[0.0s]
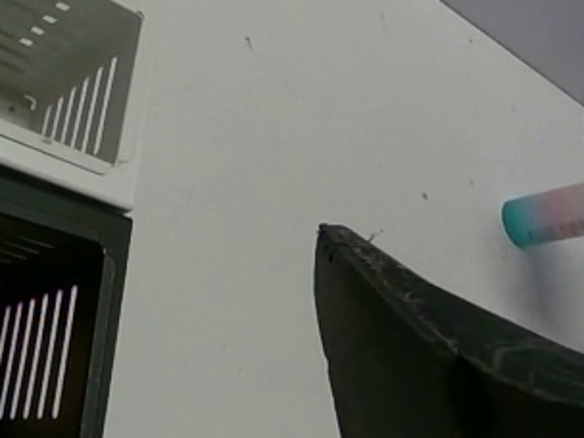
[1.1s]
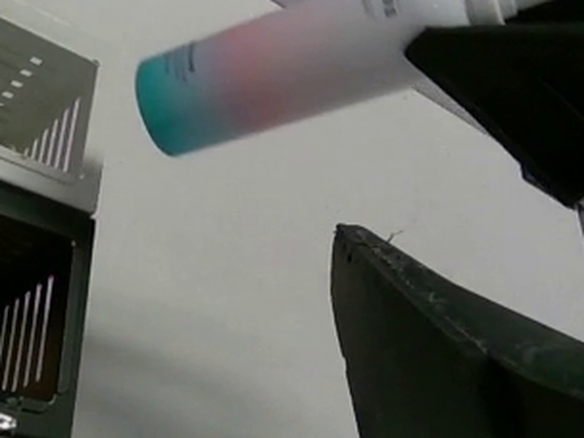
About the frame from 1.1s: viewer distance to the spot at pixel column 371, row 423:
12.9 centimetres
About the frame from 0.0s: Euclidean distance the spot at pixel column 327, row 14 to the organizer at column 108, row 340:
42.2 centimetres
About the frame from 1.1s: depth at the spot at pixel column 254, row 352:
57.0 centimetres
